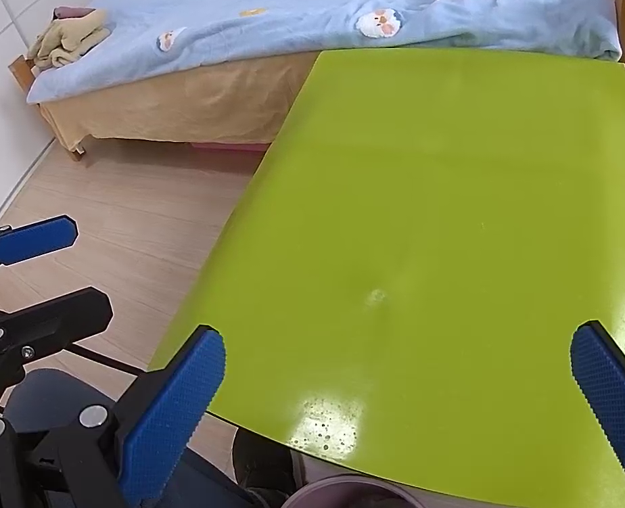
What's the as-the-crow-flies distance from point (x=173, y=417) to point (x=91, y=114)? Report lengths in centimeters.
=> It comes to 143.0 centimeters.
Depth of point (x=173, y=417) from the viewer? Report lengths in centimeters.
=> I'd estimate 8.9 centimeters.
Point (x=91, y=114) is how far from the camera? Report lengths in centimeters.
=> Roughly 121.7 centimeters from the viewpoint.
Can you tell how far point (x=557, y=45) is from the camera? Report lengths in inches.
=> Estimated at 19.2 inches.
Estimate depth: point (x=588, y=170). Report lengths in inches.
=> 14.6 inches from the camera.
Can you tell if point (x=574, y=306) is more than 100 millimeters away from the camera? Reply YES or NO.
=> YES.
